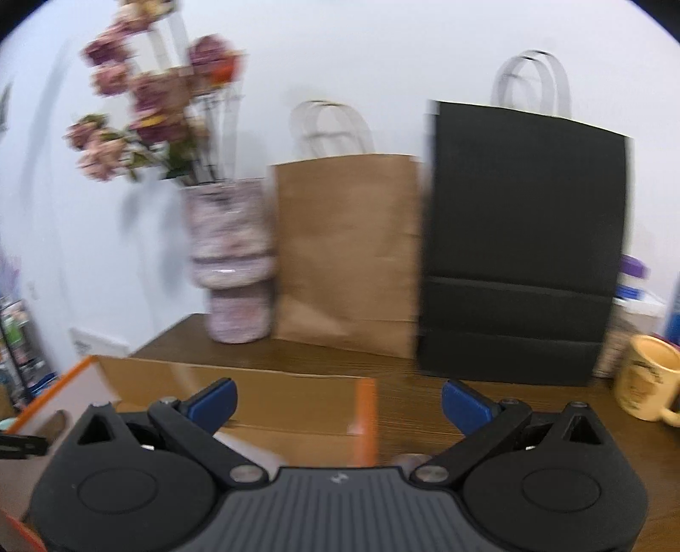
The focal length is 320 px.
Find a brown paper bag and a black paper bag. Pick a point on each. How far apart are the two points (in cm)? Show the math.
Brown paper bag: pixel (349, 249), depth ≈ 40.9 cm
Black paper bag: pixel (522, 242), depth ≈ 30.3 cm
Gap in the image plane ≈ 19.1 cm
Depth gap = 40.9 - 30.3 = 10.6 cm
Distance = √(gap in the image plane² + depth gap²) = √(19.1² + 10.6²) = 21.8 cm
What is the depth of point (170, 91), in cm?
25.3
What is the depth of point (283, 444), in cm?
28.2
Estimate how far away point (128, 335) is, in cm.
74.1
